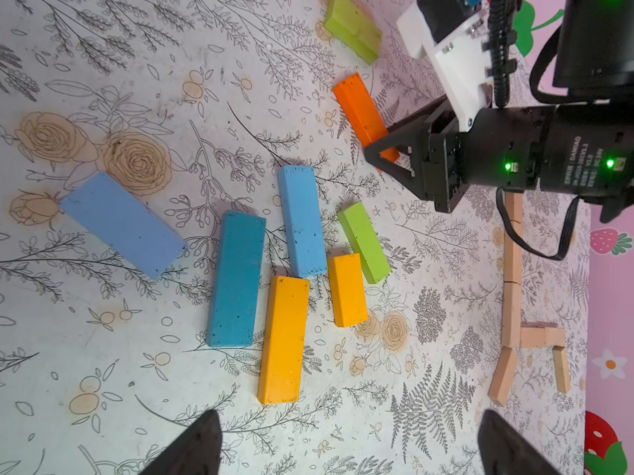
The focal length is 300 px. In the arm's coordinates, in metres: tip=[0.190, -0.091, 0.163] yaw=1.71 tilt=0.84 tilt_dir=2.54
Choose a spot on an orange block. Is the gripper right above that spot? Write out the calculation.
Orange block: at (359, 110)
Spot straight below the gripper: (230, 350)
Error right in the image ≈ 0.107 m
Error up in the image ≈ 0.199 m
Image right, in the arm's axes = (cos(yaw), sin(yaw)) = (cos(1.71), sin(1.71)) = (-0.139, 0.990)
Image up, in the arm's axes = (-sin(yaw), cos(yaw)) = (-0.990, -0.139)
Move = error right * image right + error up * image up = 0.107 * (-0.139, 0.990) + 0.199 * (-0.990, -0.139) = (-0.212, 0.078) m
Goal = tip + move = (0.190, -0.091) + (-0.212, 0.078) = (-0.022, -0.013) m
Length of the move = sqrt((-0.212)^2 + 0.078^2) = 0.226 m
Lined up (within 0.02 m)? 0.226 >= 0.02, so no
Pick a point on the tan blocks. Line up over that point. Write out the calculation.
Tan blocks: at (512, 271)
Spot straight below the gripper: (230, 350)
Error right in the image ≈ 0.404 m
Error up in the image ≈ 0.064 m
Image right, in the arm's axes = (cos(yaw), sin(yaw)) = (cos(1.71), sin(1.71)) = (-0.139, 0.990)
Image up, in the arm's axes = (-sin(yaw), cos(yaw)) = (-0.990, -0.139)
Move = error right * image right + error up * image up = 0.404 * (-0.139, 0.990) + 0.064 * (-0.990, -0.139) = (-0.120, 0.391) m
Goal = tip + move = (0.190, -0.091) + (-0.120, 0.391) = (0.070, 0.300) m
Length of the move = sqrt((-0.120)^2 + 0.391^2) = 0.409 m
Lined up before the move (within 0.02 m)? 0.409 >= 0.02, so no
